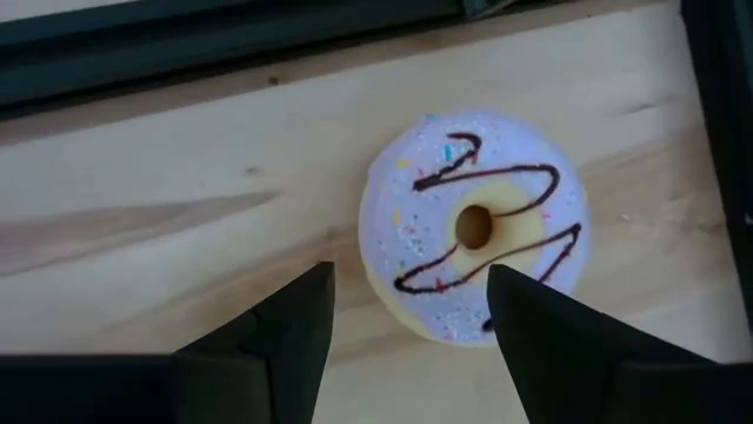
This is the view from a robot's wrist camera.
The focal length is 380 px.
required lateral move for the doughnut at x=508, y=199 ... right
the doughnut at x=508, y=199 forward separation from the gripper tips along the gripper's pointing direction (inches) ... 1
